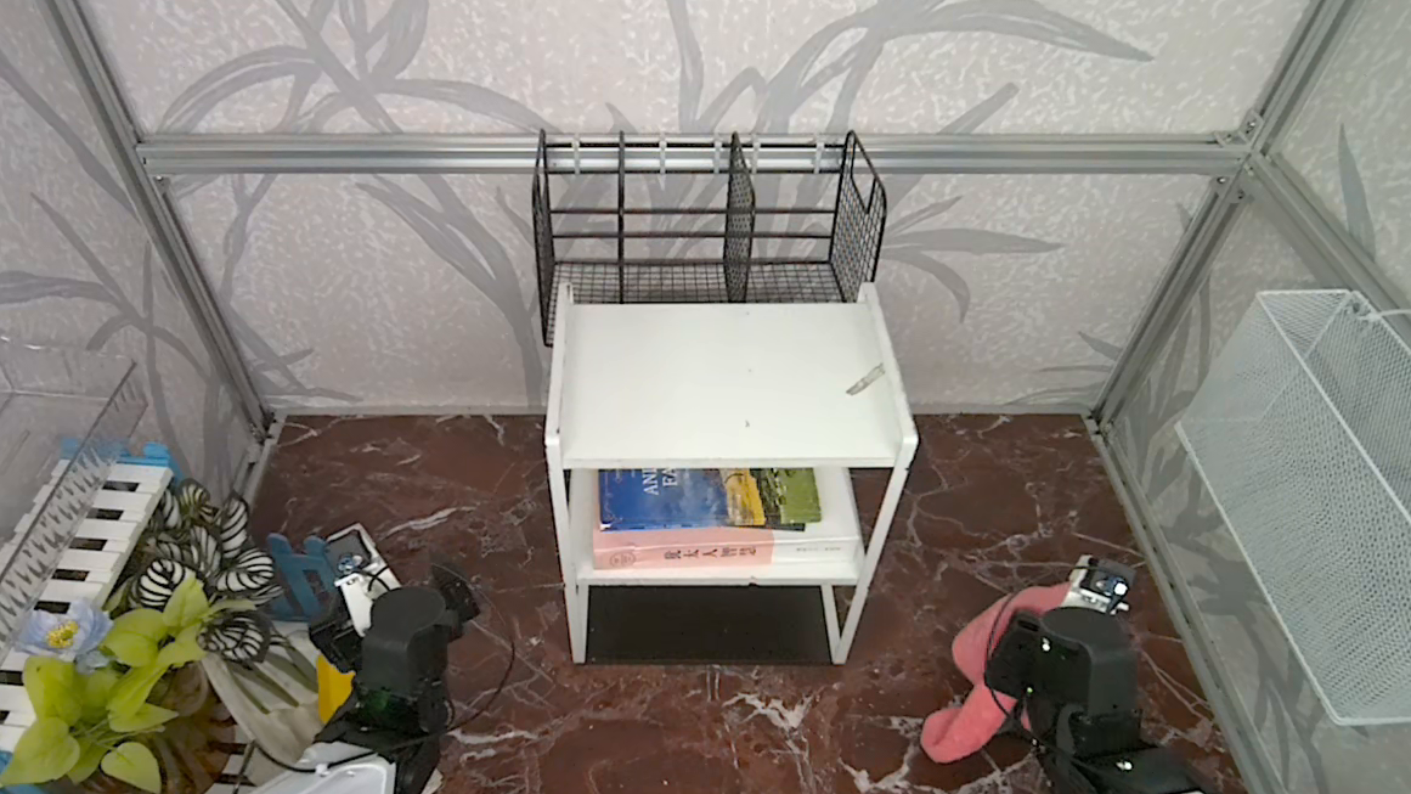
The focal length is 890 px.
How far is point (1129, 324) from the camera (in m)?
1.173
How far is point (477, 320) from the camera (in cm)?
116.4
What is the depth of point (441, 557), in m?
1.094
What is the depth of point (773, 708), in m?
0.958
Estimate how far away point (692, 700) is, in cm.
96.4
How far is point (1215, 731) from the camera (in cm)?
94.2
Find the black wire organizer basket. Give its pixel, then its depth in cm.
(775, 210), 105.3 cm
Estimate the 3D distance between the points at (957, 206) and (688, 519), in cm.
52.5
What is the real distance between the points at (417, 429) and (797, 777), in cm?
67.4
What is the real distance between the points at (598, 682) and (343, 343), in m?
0.574
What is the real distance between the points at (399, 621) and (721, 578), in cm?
31.6
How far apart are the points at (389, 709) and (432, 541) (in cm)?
43.2
